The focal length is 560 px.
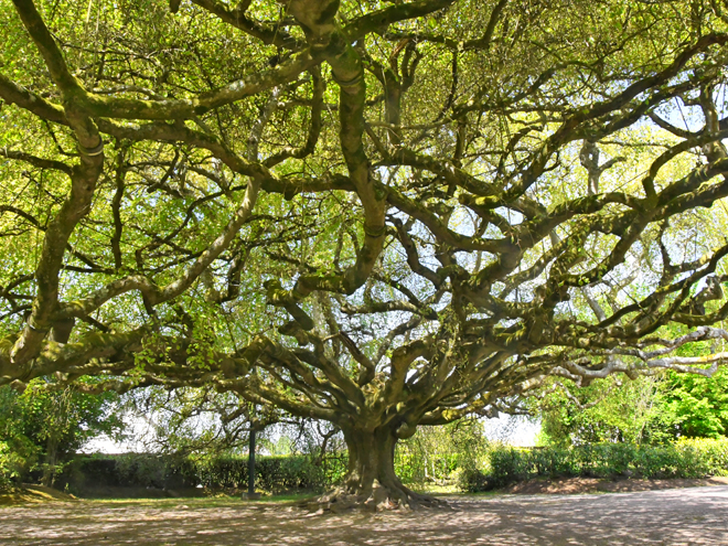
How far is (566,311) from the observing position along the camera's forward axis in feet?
33.3

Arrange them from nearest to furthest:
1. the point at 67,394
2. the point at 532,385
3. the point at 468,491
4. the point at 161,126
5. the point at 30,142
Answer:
the point at 161,126 → the point at 30,142 → the point at 67,394 → the point at 532,385 → the point at 468,491

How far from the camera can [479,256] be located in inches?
454

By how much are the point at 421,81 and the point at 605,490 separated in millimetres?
14086

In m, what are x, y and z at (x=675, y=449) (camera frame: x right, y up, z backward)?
(10.38, -5.88, -18.56)

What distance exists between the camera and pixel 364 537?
7.37m

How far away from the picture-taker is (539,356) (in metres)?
10.5

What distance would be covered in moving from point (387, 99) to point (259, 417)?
10.7m

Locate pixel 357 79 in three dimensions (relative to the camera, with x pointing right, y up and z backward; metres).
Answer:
(-0.04, 1.40, -4.08)

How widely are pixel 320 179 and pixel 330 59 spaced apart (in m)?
2.45

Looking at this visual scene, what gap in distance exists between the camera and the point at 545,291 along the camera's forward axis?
25.8 ft

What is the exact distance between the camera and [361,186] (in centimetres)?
531

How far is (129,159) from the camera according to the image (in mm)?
8099

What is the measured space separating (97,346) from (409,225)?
4.67 metres

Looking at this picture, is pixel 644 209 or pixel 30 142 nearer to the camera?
pixel 644 209

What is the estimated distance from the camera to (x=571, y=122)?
6159 mm

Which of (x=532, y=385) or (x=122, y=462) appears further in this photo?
(x=122, y=462)

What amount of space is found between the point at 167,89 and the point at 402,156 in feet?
11.1

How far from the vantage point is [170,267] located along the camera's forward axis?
372 inches

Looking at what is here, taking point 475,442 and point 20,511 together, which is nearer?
point 20,511

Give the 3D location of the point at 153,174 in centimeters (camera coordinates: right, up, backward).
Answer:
(-375, 175, -1015)

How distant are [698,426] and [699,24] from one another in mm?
22816

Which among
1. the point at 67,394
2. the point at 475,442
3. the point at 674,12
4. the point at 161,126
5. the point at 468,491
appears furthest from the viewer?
the point at 468,491
